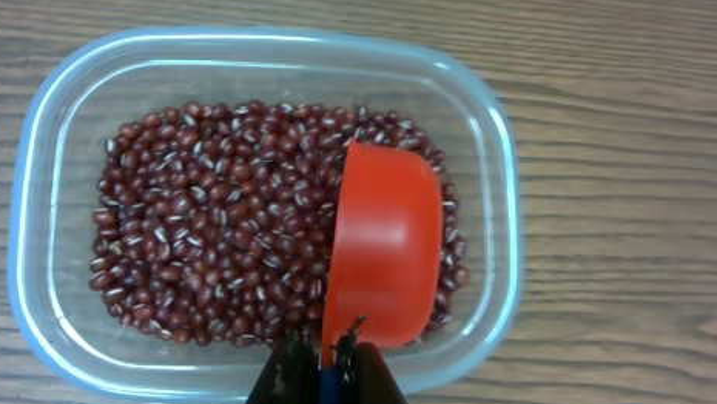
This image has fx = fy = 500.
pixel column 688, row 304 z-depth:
264 millimetres
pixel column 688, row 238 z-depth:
269 millimetres
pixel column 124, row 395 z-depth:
139 millimetres
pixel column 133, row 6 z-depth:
226 millimetres
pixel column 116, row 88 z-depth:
161 millimetres
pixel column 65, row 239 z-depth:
186 millimetres
